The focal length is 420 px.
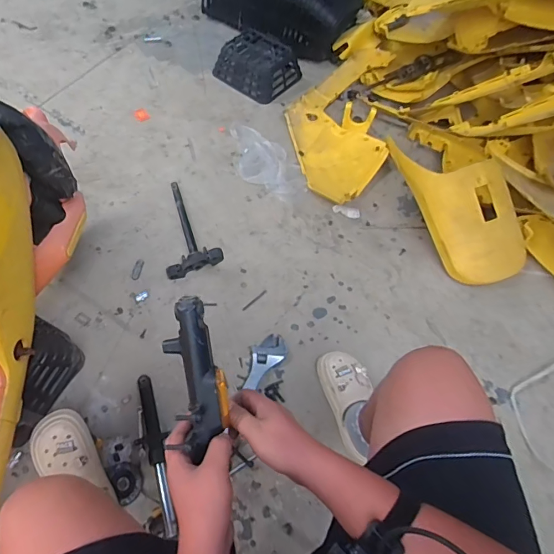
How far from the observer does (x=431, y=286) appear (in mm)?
1300

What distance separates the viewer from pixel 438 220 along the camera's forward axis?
4.293ft

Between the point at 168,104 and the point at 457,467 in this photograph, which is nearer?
the point at 457,467

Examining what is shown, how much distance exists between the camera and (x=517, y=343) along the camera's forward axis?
4.104 feet

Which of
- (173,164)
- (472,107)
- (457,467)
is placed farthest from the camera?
(472,107)

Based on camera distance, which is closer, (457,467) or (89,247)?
(457,467)

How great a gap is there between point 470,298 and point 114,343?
1.014 m

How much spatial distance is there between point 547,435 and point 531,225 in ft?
2.049

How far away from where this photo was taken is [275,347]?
113.0 centimetres

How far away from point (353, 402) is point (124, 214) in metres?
0.881

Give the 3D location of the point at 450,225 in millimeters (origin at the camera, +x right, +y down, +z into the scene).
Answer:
(496, -153, 1304)

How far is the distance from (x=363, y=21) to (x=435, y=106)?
20.05 inches

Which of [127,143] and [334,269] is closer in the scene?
[334,269]

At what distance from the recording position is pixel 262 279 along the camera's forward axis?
4.069 ft

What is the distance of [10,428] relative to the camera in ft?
2.404

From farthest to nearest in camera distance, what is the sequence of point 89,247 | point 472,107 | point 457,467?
point 472,107
point 89,247
point 457,467

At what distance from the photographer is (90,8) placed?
1947 millimetres

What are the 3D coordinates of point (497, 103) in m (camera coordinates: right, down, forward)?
(0.766, -0.616, 1.586)

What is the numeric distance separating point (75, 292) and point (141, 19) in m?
1.503

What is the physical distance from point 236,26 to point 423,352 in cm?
182.5

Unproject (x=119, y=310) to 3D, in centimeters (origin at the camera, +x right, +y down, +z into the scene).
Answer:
(-44.8, 9.4, 114.4)

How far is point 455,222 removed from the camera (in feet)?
4.274

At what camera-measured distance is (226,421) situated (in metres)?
0.490
